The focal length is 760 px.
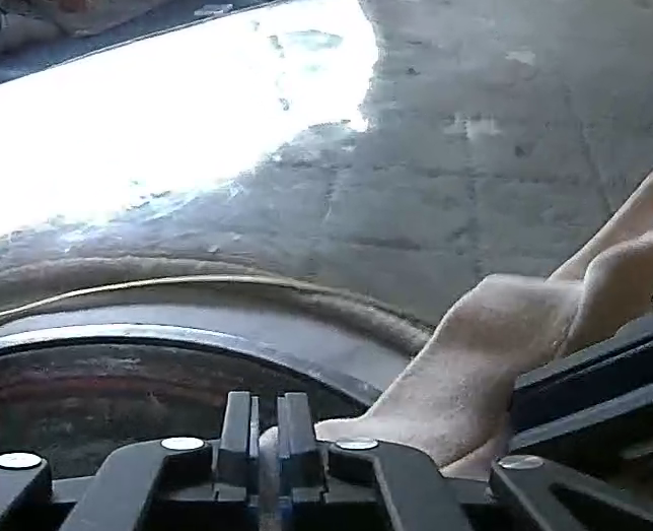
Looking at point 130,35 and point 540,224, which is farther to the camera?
point 130,35

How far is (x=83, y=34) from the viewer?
4.831 ft

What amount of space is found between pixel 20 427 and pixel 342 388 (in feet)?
0.321

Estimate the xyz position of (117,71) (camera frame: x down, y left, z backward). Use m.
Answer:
(-0.115, 0.123, -0.426)

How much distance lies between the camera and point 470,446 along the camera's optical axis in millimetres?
180

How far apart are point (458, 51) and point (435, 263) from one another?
0.206 meters

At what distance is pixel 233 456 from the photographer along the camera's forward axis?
0.418ft

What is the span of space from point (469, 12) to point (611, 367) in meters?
0.380

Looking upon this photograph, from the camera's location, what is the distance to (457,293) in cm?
25.5

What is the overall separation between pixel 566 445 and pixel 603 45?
0.346 metres

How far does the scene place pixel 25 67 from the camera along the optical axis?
132.4 centimetres

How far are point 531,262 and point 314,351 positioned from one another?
0.088 m

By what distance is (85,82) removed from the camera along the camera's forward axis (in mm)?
412

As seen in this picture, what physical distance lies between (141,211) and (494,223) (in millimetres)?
141

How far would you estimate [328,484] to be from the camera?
4.54 inches

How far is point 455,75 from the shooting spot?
40.1cm

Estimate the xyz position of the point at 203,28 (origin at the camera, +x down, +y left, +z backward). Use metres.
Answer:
(-0.155, 0.080, -0.474)

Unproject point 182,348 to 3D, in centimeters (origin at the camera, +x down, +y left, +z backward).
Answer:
(2.7, 4.7, -24.2)

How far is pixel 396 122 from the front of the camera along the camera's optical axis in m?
0.357
